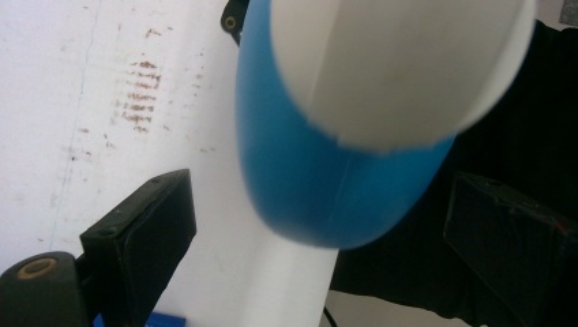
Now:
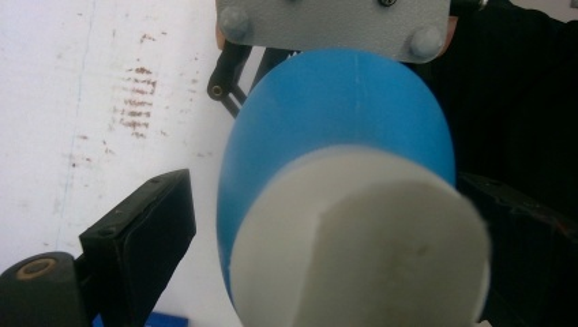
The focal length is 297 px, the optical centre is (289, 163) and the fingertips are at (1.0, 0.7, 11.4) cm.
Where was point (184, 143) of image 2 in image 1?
[187, 138]
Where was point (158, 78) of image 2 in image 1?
[163, 72]
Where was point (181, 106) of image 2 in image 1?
[185, 101]
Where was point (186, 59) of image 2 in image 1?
[191, 54]
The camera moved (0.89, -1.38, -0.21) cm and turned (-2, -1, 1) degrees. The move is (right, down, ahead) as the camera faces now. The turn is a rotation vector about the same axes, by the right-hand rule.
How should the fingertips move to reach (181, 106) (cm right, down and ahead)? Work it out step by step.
In image 1: (185, 101)
Lens distortion: small
Without the rotation = (185, 101) rotated by (2, 1, -1) degrees = (189, 92)
Disparity in y = 92 - 106 = -14 px
Pixels from centre = 92 - 163 = -71 px
Depth = (focal length * move down - pixels from centre * move ahead) / disparity = (297 * (-1.38) - (-71) * (-0.21)) / (-14) = (-409.86 - 14.91) / (-14) = -424.77 / (-14) = 30.3 cm
Right of the camera = (x - centre x) * depth / focal length = (181 - 289) * 30.3 / 297 = -11.0 cm
Down from the camera = (y - centre y) * depth / focal length = (106 - 163) * 30.3 / 297 = -5.8 cm
From the fingertips = (right, down, depth) - fingertips = (-11.0, -5.8, 30.3) - (1.0, 0.7, 11.4) = (-12.0, -6.5, 18.9) cm
Between the fingers? no
